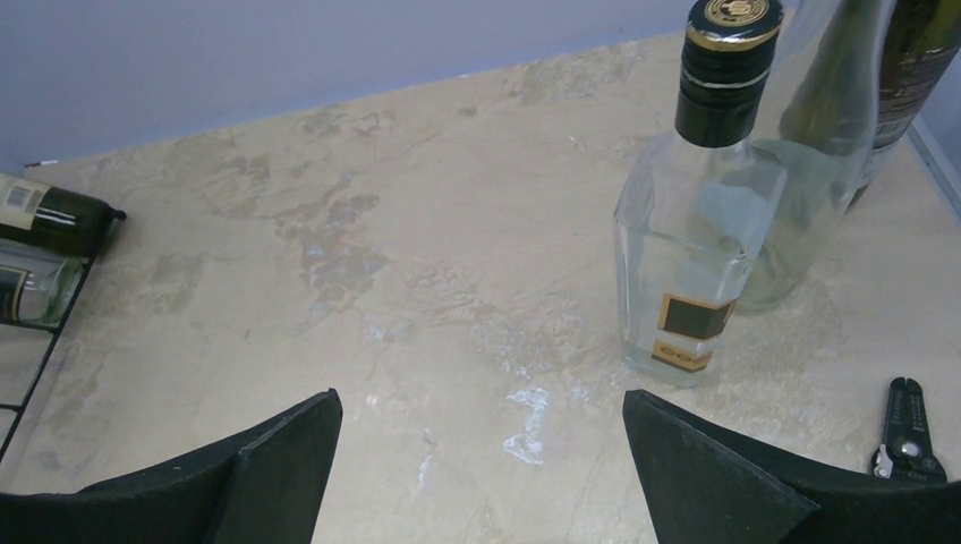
Where is the dark bottle located at (920, 62) left-right relative to the gripper fingers, and how far? Roughly is fine.
256 millimetres right
Say whether the black cap located at (722, 85) is less than 60 millimetres from the pincer tips.
Nope
How far forward must the end effector still travel before its fingertips draw even with the dark bottle located at (920, 62)? Roughly is fine.
206 millimetres
